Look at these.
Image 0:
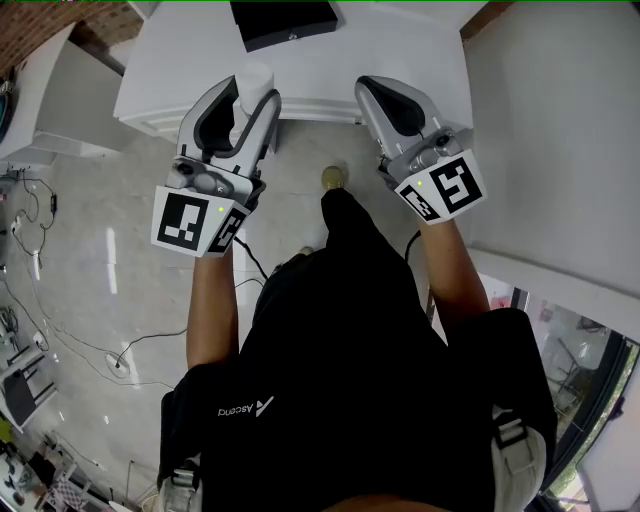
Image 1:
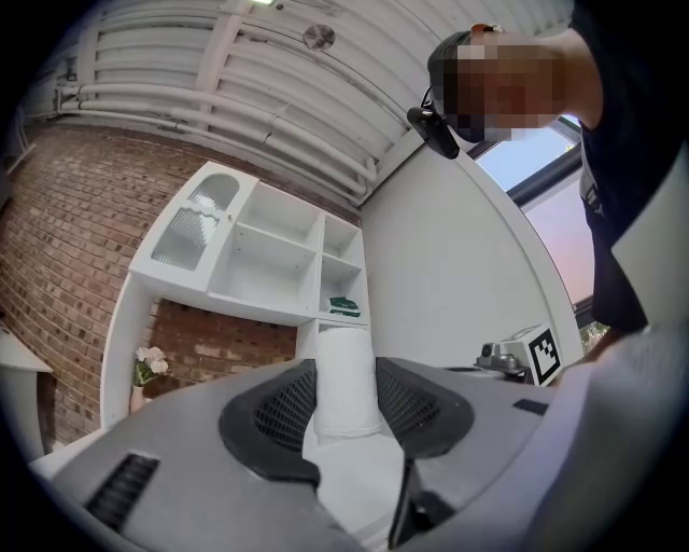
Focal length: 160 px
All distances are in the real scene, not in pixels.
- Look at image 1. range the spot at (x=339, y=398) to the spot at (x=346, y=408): 8mm
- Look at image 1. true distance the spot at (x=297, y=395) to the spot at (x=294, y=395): 4mm
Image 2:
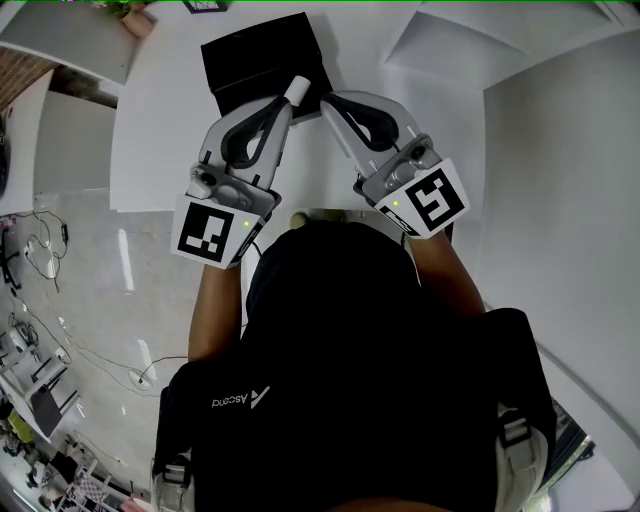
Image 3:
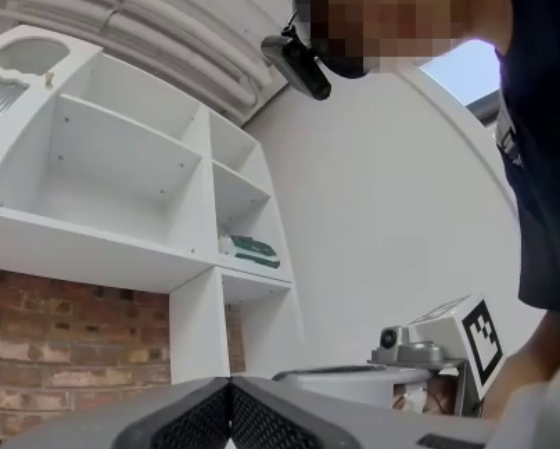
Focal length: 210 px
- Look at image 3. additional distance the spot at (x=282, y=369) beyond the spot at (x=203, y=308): 133mm
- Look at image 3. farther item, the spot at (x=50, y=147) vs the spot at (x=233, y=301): the spot at (x=233, y=301)
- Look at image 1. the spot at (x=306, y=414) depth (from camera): 94mm
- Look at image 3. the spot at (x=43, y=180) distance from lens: 362mm
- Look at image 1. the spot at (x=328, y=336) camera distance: 111mm
